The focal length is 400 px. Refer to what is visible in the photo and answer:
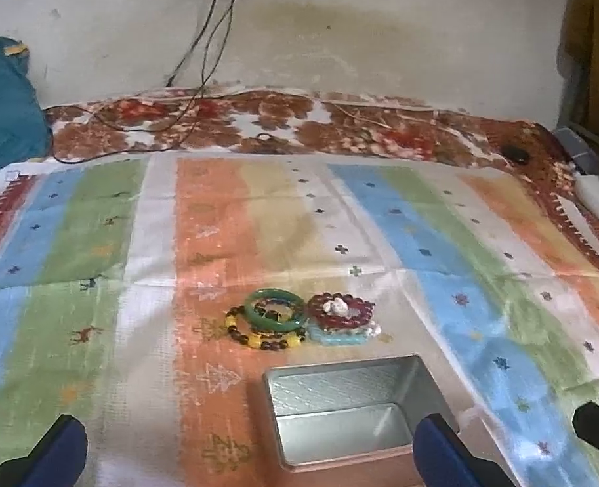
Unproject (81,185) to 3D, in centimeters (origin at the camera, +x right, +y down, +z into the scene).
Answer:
(-39.7, -12.0, 66.4)

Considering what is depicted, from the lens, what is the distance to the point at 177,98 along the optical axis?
102.2 centimetres

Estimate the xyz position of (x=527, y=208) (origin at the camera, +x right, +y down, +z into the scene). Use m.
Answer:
(0.548, -0.103, 0.858)

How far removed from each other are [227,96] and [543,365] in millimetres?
965

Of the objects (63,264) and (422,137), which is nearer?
(63,264)

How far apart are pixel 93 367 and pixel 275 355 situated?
0.607 ft

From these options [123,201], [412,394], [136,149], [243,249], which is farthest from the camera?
[136,149]

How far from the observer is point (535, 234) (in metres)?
0.755

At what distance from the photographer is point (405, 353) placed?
419 millimetres

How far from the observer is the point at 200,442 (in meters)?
0.294

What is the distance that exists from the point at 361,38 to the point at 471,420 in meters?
1.047

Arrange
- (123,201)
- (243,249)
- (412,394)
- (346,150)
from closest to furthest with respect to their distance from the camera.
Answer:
(412,394)
(243,249)
(123,201)
(346,150)

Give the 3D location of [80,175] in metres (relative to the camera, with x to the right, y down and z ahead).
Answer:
(-0.420, -0.147, 0.700)

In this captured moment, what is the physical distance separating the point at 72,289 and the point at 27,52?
0.902m

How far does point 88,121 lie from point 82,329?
72.3cm

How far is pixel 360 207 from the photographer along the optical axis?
69.7cm

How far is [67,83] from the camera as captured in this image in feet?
3.121

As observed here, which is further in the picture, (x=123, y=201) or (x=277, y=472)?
(x=123, y=201)

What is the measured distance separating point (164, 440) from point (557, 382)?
45.3 cm

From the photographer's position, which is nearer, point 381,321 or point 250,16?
point 381,321

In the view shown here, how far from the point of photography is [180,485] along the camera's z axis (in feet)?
0.838

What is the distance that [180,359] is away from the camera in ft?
1.206

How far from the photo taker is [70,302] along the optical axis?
41.0 centimetres
